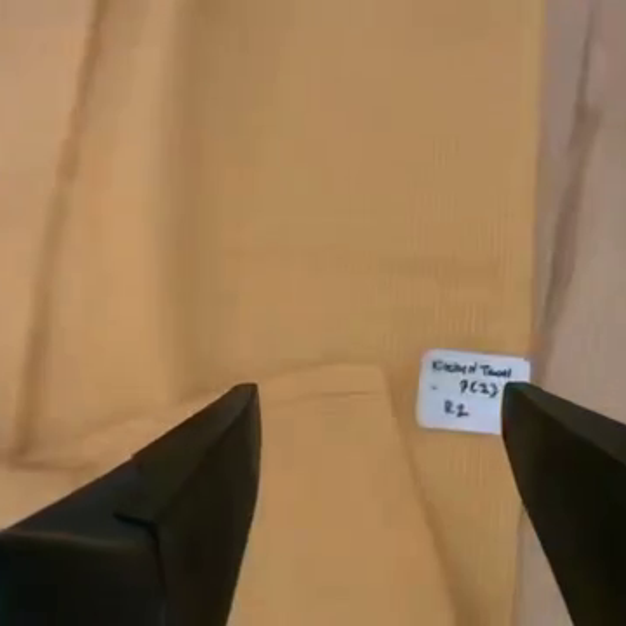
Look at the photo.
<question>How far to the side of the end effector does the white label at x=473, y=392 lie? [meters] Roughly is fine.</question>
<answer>right: 0.06 m</answer>
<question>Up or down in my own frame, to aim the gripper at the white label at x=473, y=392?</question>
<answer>down</answer>
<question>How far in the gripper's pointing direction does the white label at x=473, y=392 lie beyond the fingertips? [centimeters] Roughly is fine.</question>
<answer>approx. 13 cm</answer>
